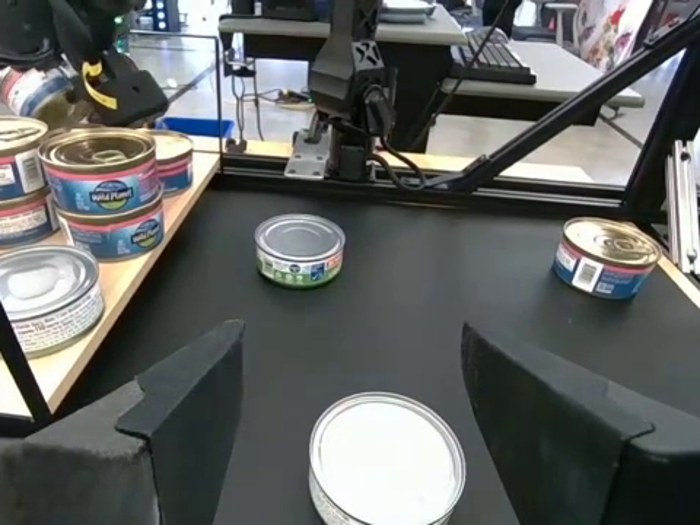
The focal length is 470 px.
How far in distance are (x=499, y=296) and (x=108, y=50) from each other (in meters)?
0.42

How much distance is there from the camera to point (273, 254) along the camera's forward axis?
42.4 cm

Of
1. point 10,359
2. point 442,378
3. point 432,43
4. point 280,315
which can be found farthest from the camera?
point 432,43

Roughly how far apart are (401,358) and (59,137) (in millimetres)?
321

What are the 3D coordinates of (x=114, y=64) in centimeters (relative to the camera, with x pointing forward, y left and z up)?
(39.8, 20.7, 17.4)

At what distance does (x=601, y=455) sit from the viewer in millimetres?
65

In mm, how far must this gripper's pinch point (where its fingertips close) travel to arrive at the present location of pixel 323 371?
252

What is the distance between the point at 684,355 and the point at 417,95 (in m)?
0.67

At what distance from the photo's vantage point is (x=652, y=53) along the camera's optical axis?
520 millimetres

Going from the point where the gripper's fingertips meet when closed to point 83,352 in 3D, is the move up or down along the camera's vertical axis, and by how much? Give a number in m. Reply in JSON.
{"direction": "down", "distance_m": 0.037}

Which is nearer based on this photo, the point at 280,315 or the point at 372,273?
the point at 280,315

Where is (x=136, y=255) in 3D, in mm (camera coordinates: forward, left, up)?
(375, 176, 5)

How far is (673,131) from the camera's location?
1.846ft

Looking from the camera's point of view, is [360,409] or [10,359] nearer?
[10,359]

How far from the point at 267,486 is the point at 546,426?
23.6cm

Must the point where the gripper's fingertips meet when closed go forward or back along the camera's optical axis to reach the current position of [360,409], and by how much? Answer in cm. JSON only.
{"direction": "forward", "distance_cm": 17.9}

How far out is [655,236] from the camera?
59.0cm

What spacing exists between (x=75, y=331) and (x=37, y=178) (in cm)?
15.2

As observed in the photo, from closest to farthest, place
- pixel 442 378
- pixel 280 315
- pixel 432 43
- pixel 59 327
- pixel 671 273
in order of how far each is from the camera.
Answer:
1. pixel 59 327
2. pixel 442 378
3. pixel 280 315
4. pixel 671 273
5. pixel 432 43

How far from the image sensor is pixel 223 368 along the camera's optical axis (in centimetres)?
8.5

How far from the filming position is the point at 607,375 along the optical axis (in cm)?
38.1

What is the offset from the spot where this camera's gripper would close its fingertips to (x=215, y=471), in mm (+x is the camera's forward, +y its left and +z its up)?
(-27, 25, -17)

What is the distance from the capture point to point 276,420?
0.31 m

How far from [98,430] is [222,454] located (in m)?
0.03

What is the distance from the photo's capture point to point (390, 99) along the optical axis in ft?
1.89

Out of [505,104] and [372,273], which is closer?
[372,273]

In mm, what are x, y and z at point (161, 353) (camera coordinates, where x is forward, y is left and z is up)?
(350, 145, -70)
